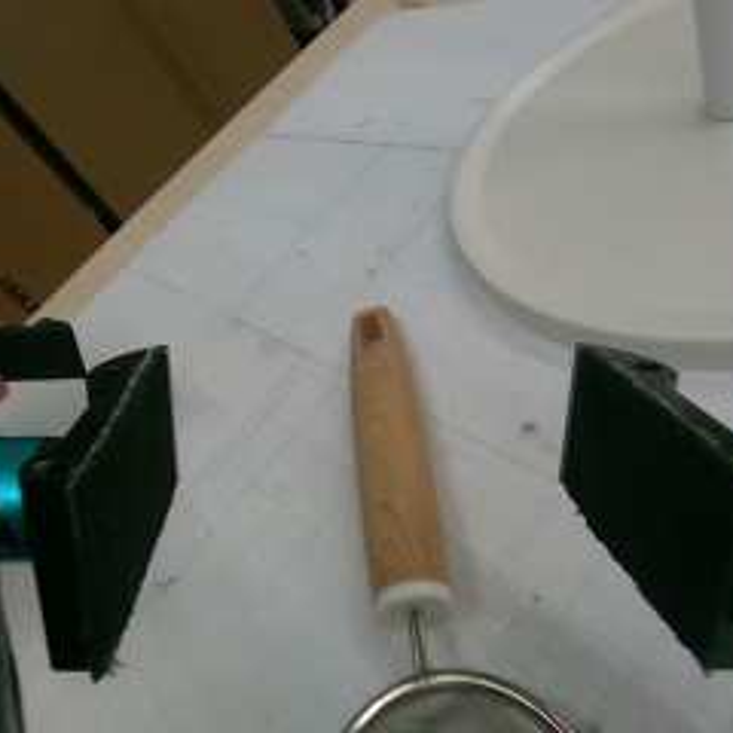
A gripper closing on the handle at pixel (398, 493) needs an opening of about 22 millimetres.
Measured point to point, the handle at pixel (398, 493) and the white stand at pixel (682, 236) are 119 millimetres apart.
